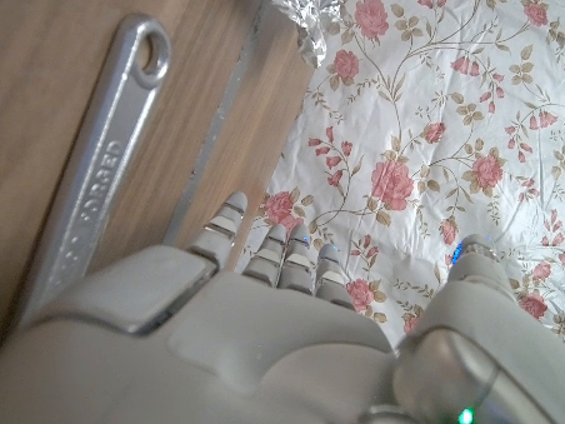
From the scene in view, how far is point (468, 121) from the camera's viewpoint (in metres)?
0.477

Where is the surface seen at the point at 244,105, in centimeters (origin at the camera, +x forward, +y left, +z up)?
(24.5, 2.9, 8.2)

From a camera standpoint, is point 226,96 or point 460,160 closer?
point 226,96

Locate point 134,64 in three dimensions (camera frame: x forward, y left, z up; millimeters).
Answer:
(116, 53, 50)

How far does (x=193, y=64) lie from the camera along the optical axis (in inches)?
6.28

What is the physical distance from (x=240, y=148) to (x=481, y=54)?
0.502 m

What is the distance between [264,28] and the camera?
0.225 m

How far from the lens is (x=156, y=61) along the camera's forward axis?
0.419ft

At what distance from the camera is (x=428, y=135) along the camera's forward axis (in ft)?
1.578

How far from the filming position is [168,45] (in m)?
0.127

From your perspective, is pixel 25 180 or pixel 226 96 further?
pixel 226 96

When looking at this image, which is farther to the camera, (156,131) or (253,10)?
(253,10)

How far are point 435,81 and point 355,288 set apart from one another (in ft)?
1.246

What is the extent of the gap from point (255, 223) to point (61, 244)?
1.257 ft

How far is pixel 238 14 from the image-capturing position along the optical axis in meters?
0.183

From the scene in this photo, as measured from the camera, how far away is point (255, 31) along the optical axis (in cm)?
21.2

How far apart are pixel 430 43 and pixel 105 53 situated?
549 millimetres

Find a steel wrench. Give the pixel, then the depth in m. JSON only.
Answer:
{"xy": [98, 165], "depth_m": 0.117}
